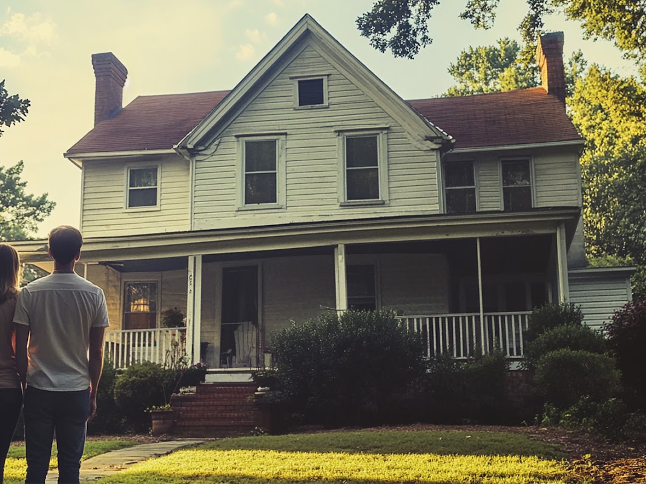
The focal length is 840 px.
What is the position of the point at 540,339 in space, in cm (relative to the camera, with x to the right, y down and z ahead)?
(375, 168, 1473)

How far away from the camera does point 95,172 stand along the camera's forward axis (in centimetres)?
2155

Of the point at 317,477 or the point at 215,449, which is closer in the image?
the point at 317,477

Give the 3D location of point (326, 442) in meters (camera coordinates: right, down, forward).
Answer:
(0.05, 2.64, 11.04)

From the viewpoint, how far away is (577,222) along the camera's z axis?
56.5 ft

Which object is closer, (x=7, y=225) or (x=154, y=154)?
(x=154, y=154)

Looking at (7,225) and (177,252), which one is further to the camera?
(7,225)

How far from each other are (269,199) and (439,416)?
7785 mm

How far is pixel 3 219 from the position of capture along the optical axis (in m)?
51.0

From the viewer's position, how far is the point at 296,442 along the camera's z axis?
36.9 ft

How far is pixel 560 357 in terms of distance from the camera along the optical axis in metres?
13.2

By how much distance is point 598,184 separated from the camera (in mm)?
39822

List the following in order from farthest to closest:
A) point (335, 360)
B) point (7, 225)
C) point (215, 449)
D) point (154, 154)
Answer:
1. point (7, 225)
2. point (154, 154)
3. point (335, 360)
4. point (215, 449)

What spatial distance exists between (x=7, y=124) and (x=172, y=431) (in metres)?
6.37

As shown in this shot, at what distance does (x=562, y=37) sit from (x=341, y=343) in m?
13.9

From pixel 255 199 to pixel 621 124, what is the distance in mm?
13006

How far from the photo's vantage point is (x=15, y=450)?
11.5 meters

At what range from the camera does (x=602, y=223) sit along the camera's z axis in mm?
39673

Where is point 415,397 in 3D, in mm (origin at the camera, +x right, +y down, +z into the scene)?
(1627, 2754, 14986)

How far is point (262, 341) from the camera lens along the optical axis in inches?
776

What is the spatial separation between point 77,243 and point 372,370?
388 inches

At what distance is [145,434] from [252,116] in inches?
350

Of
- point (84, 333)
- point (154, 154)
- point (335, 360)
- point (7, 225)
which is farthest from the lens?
point (7, 225)
